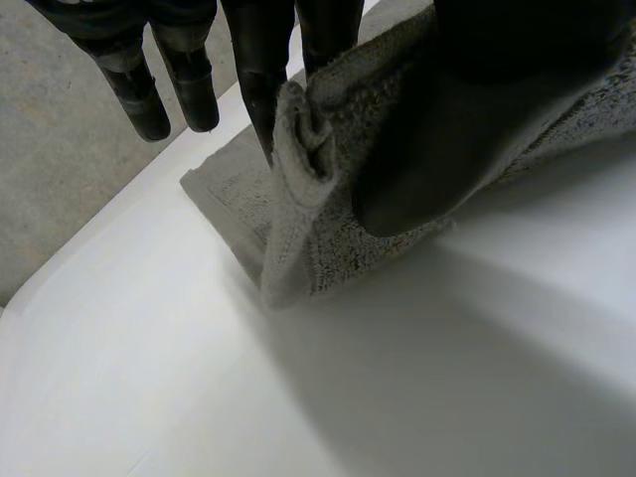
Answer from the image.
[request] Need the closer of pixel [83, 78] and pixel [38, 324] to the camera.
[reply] pixel [38, 324]
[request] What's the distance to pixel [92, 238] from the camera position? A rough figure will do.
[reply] Its depth is about 55 cm.
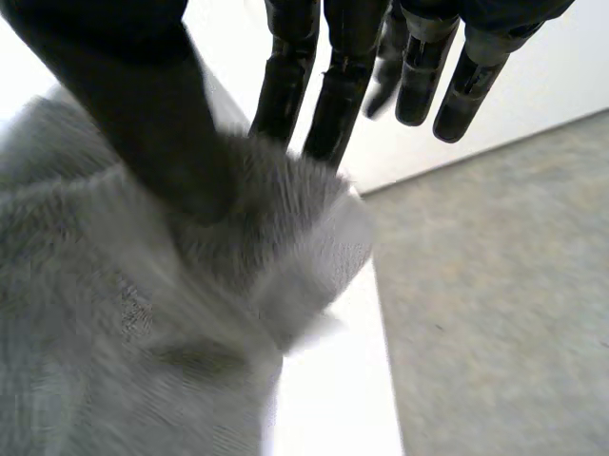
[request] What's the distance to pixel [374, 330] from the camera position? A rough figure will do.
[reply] Its depth is about 56 cm.
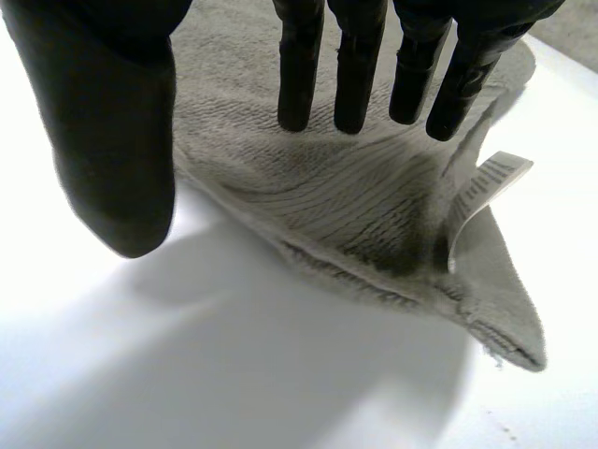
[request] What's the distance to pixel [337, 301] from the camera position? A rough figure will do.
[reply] Its depth is about 21 cm.
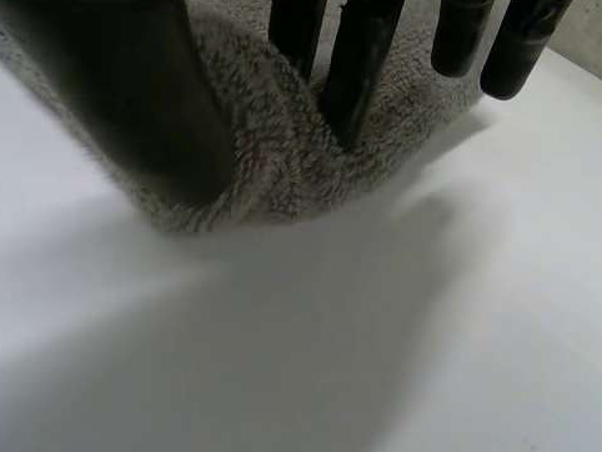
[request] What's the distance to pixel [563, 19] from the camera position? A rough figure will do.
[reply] Its depth is about 59 cm.
